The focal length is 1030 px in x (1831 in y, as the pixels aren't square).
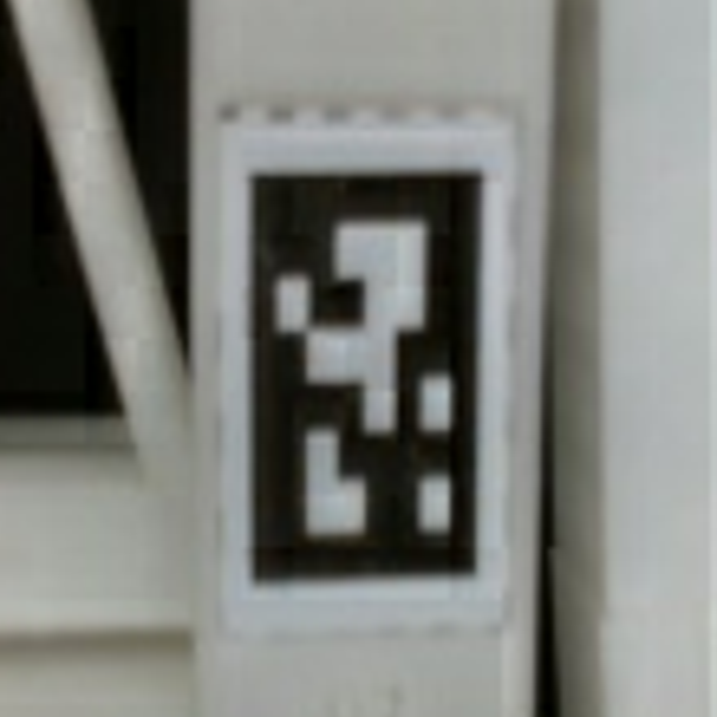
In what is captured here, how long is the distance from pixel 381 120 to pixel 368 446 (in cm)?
1.6

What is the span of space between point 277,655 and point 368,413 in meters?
0.01

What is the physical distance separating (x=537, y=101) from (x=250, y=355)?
27 millimetres

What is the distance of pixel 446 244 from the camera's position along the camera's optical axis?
0.294ft

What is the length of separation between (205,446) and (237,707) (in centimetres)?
1.4

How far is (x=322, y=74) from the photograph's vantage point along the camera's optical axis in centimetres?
8.8

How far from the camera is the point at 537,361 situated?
0.301 feet

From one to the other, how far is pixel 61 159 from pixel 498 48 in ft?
0.13

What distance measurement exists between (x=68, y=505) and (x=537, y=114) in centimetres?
4.7

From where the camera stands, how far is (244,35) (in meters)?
0.09

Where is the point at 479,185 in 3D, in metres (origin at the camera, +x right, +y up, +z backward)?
(0.010, 0.008, -0.090)

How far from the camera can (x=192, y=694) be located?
9.2 cm

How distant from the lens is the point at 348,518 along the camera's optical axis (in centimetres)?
9.0

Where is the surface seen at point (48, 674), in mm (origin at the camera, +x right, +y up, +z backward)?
(-29, -17, -94)

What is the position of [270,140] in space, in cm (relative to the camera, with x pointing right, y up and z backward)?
(-0.7, 1.0, -8.8)

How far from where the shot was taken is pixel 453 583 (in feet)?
0.30

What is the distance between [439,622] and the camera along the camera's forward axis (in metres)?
0.09

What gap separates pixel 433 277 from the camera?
90 mm
